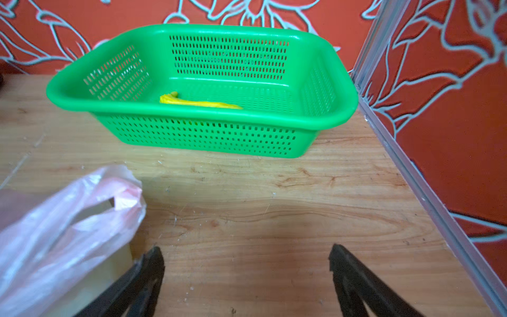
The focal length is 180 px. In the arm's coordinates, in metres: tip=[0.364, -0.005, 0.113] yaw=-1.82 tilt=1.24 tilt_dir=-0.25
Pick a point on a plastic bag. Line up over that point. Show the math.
Plastic bag: at (53, 247)
Spot straight below the gripper: (249, 292)
Error right in the picture ≈ -0.096 m
Error up in the picture ≈ -0.002 m
Picture right, in the arm's axes = (cos(yaw), sin(yaw)) = (cos(-1.82), sin(-1.82)) = (-0.247, -0.969)
Picture up, in the arm's axes = (-sin(yaw), cos(yaw)) = (0.969, -0.247)
Move = error right × picture right + error up × picture up = -0.096 × (-0.247, -0.969) + (-0.002) × (0.969, -0.247) = (0.022, 0.094) m
Target = tip + move = (0.364, -0.005) + (0.022, 0.094) = (0.386, 0.089) m
Distance to move = √(0.022² + 0.094²) = 0.097 m
Already lined up (within 0.02 m)? 0.097 ≥ 0.02, so no
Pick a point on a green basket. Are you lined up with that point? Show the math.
Green basket: at (275, 71)
Spot straight below the gripper: (249, 292)
Error right in the picture ≈ 0.054 m
Error up in the picture ≈ 0.357 m
Picture right, in the arm's axes = (cos(yaw), sin(yaw)) = (cos(-1.82), sin(-1.82)) = (-0.247, -0.969)
Picture up, in the arm's axes = (-sin(yaw), cos(yaw)) = (0.969, -0.247)
Move = error right × picture right + error up × picture up = 0.054 × (-0.247, -0.969) + 0.357 × (0.969, -0.247) = (0.333, -0.141) m
Target = tip + move = (0.364, -0.005) + (0.333, -0.141) = (0.697, -0.146) m
Distance to move = √(0.333² + (-0.141)²) = 0.362 m
Lined up (within 0.02 m)? 0.362 ≥ 0.02, so no
